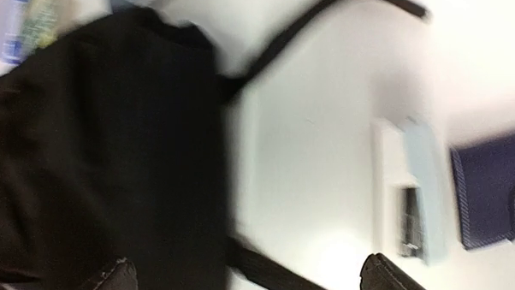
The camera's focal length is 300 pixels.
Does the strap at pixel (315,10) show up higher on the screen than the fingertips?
yes

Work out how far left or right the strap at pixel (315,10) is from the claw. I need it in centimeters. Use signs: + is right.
4.9

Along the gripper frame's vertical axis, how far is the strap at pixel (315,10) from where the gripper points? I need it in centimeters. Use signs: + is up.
7.1

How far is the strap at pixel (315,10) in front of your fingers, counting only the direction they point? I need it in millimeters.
177

